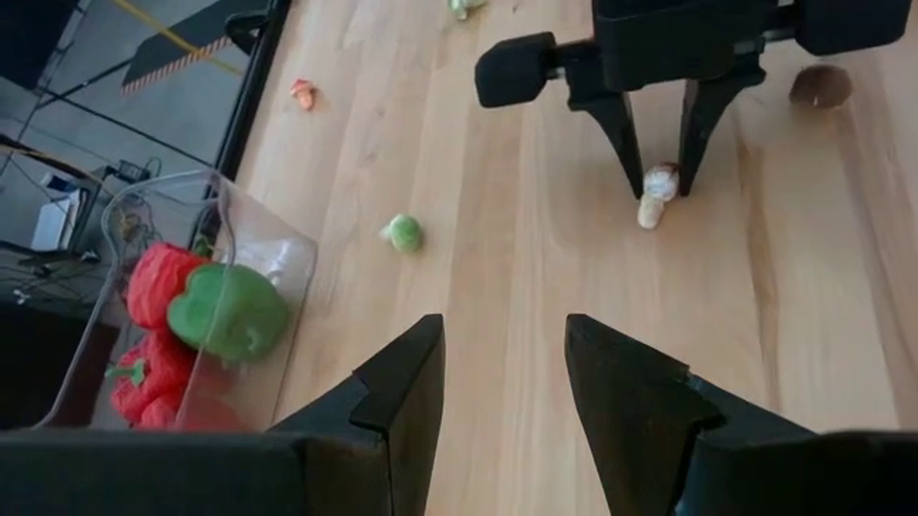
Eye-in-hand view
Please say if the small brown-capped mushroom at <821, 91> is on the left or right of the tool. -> right
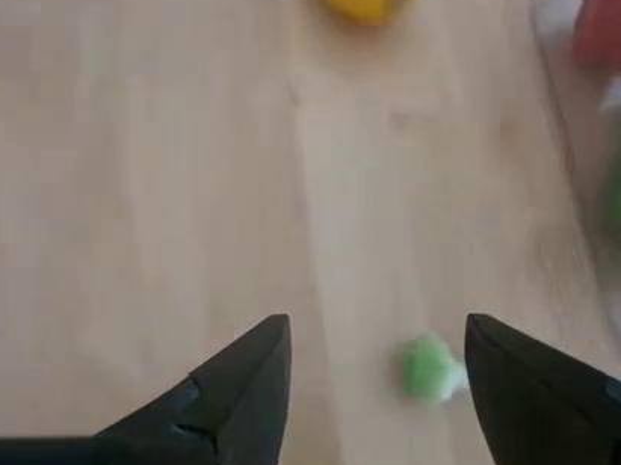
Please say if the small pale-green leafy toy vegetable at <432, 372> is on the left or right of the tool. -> right
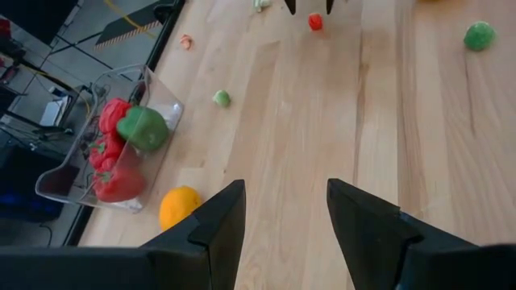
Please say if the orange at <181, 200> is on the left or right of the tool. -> left
